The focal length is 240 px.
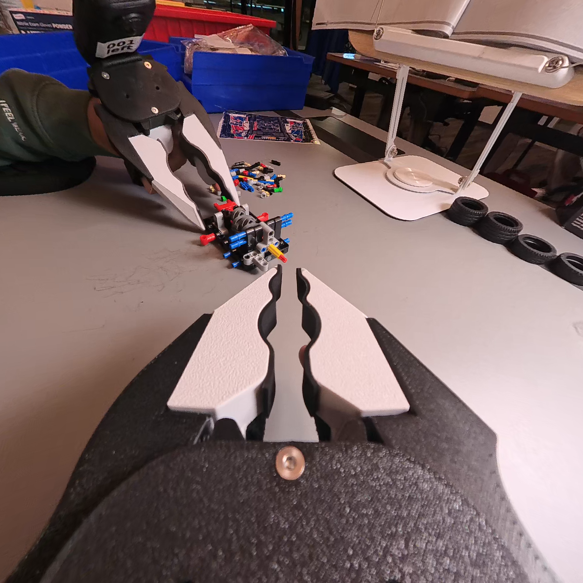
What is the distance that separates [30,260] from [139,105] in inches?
6.91

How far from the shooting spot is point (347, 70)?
1.930 m

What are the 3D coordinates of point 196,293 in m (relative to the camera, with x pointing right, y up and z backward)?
(-0.085, -0.002, -0.219)

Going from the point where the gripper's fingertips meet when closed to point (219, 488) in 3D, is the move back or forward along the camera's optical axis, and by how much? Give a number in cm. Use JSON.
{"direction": "back", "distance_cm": 10.7}

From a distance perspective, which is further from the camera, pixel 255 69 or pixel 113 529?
pixel 255 69

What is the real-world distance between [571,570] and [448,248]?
266 millimetres

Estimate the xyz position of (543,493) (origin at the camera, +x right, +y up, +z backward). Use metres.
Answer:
(0.148, -0.119, -0.144)

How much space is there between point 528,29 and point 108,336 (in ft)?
1.444

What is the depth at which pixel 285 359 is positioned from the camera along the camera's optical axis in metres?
0.185

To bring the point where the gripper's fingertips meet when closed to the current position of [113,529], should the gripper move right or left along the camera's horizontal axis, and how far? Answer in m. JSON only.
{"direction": "left", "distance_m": 0.030}

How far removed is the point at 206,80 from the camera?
0.505 meters

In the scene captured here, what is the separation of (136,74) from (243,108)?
422mm

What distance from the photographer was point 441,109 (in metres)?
1.462

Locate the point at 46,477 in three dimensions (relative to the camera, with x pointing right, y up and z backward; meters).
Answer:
(-0.129, -0.098, -0.129)

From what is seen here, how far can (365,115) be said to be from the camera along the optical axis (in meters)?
2.635

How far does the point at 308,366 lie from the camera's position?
7.5 centimetres

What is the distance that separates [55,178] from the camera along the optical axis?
296 millimetres

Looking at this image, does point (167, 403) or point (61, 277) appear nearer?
point (167, 403)

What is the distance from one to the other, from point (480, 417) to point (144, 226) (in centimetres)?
35.1

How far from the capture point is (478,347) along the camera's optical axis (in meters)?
0.208

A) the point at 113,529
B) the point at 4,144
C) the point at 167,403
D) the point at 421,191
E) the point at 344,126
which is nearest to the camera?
the point at 113,529

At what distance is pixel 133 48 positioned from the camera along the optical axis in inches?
8.52

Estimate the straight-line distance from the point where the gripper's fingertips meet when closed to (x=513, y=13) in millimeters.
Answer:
321

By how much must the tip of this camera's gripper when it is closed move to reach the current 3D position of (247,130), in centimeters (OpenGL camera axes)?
(-9.2, 31.7, -35.2)

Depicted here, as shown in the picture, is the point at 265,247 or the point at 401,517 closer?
the point at 401,517

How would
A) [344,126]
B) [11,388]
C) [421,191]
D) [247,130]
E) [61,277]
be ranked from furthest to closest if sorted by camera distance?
[344,126] → [247,130] → [421,191] → [61,277] → [11,388]

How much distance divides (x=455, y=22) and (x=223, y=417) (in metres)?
0.409
